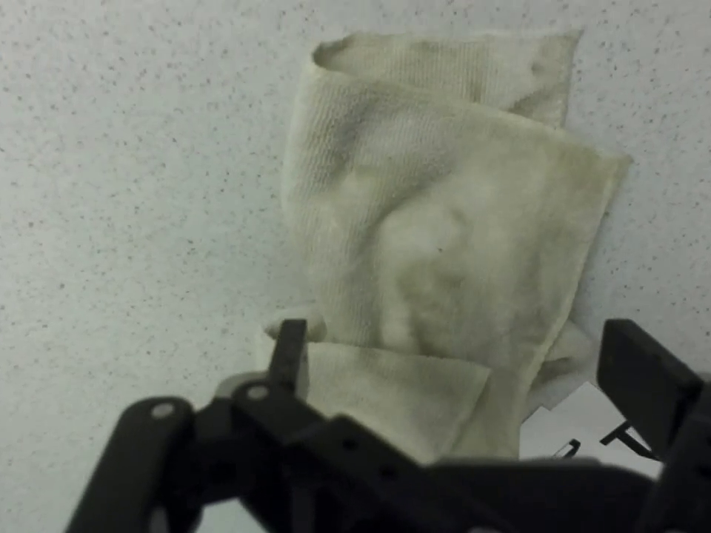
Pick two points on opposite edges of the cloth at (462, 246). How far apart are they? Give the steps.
Real size ~ 13.7 cm
Opposite edges: (296, 248), (590, 246)
Size in the image = sqrt((590 - 296)**2 + (248 - 246)**2) = 294 px
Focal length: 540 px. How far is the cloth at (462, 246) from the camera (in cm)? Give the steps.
Distance = focal length * real size / size in the image = 540 * 13.7 / 294 = 25.2 cm
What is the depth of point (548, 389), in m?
0.305
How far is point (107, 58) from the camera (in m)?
0.234
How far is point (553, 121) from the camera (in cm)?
24.2
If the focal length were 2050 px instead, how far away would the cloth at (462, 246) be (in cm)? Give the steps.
Distance = focal length * real size / size in the image = 2050 * 13.7 / 294 = 95.5 cm
